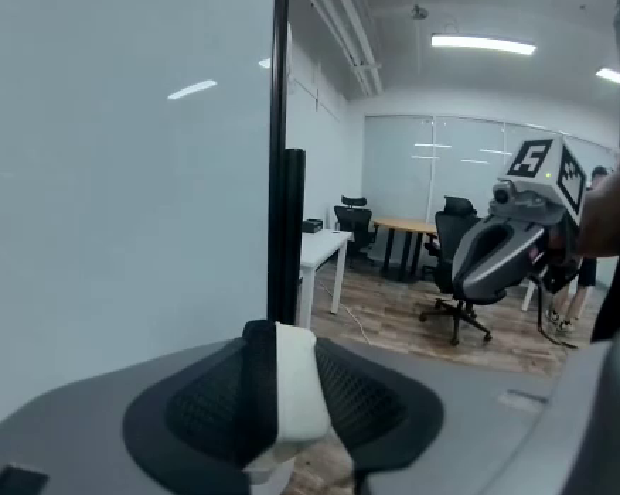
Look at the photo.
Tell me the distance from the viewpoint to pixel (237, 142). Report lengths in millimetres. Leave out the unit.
120

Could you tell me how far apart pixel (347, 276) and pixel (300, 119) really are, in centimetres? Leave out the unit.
199.1

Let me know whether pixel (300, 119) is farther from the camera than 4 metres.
No

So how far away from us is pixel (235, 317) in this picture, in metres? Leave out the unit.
0.151

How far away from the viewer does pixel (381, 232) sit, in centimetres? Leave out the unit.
336.3

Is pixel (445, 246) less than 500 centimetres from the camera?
Yes

